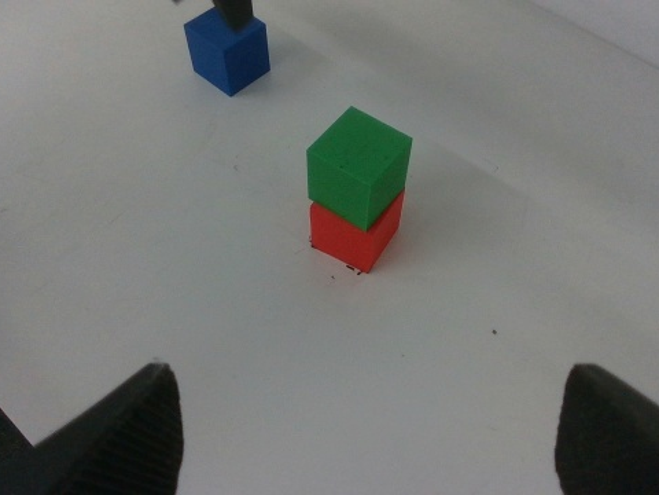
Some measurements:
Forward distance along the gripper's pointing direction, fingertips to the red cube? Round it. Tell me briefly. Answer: 0.31 metres.
